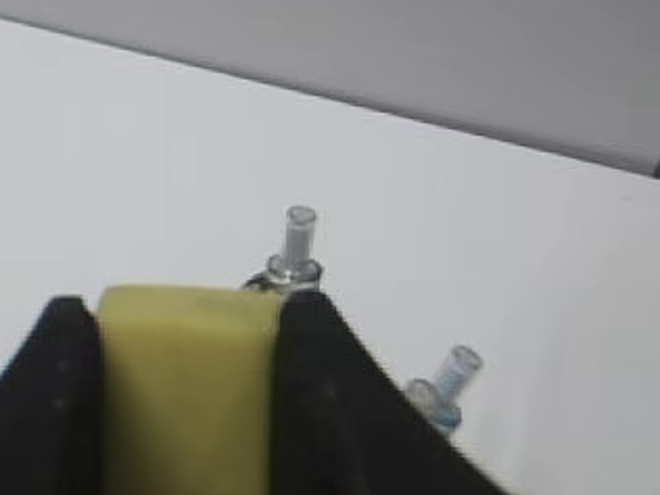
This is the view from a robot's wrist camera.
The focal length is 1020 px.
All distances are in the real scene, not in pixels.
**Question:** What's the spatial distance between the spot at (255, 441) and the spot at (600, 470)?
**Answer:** about 7.9 inches

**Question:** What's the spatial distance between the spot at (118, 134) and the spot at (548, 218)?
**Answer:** about 5.9 inches

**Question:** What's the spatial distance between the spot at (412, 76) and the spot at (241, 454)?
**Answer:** about 11.8 inches

